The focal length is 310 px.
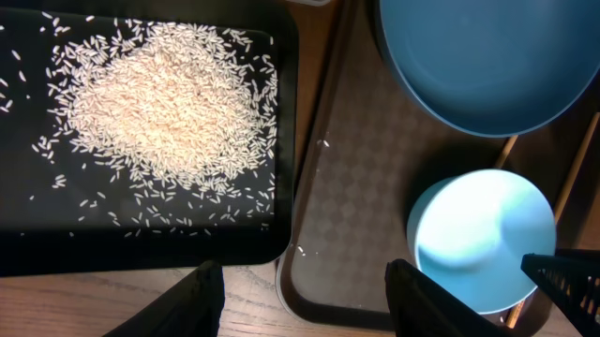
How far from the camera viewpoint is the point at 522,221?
0.27m

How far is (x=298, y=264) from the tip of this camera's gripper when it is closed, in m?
0.18

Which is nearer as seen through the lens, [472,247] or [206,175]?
[206,175]

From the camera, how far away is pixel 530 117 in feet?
0.81

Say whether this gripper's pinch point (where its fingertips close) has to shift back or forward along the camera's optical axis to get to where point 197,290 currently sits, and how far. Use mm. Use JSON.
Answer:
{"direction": "back", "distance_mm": 22}

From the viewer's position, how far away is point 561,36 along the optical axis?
0.26 metres

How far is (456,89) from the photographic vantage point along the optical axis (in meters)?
0.27

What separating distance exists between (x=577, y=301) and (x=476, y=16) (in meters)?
0.24

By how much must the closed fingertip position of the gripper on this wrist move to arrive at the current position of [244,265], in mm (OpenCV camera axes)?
(-41, 35, 122)

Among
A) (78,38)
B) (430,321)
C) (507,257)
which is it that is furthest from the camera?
(507,257)

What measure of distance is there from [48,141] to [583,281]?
0.40 m

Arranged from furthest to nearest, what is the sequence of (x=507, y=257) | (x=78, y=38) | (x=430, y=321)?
(x=507, y=257)
(x=78, y=38)
(x=430, y=321)

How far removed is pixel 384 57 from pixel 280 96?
88 mm

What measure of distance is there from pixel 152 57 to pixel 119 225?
13.2cm

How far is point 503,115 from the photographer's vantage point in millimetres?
256

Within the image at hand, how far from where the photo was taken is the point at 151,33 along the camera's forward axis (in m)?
0.22

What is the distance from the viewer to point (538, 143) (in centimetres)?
30.0

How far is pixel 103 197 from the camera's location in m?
0.23

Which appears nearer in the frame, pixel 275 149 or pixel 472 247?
pixel 275 149

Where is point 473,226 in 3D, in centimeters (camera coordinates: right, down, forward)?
(16.2, 5.4, 28.5)

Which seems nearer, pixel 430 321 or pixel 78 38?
pixel 430 321

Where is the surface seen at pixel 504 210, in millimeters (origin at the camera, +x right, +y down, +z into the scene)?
(186, 38, 277)

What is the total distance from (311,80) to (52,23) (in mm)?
188

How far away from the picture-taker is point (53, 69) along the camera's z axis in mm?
214

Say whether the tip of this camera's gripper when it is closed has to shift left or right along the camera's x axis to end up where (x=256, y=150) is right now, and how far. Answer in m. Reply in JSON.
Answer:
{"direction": "left", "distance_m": 0.037}

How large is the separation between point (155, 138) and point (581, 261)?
0.32m

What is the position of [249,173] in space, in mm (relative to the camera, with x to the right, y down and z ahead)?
(-43, 4, 251)
